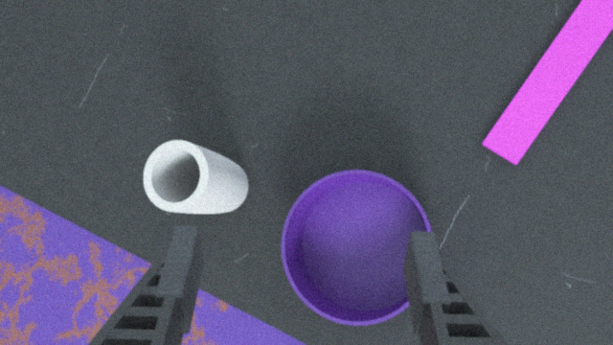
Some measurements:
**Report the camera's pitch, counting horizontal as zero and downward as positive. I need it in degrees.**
73 deg

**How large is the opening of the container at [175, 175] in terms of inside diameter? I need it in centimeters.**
2.8 cm

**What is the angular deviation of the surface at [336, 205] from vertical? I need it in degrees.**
90 deg

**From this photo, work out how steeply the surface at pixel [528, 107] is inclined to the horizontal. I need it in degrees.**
0 deg

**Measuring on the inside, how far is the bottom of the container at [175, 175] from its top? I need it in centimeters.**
6.0 cm

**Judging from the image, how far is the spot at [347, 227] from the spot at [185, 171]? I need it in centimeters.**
10.0 cm

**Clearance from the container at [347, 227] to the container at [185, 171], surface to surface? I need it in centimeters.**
3.8 cm

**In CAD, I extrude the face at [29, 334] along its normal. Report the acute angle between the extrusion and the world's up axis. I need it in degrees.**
0 deg

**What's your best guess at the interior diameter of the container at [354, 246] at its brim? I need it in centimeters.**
7.6 cm

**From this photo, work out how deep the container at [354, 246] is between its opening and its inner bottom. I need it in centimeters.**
2.8 cm

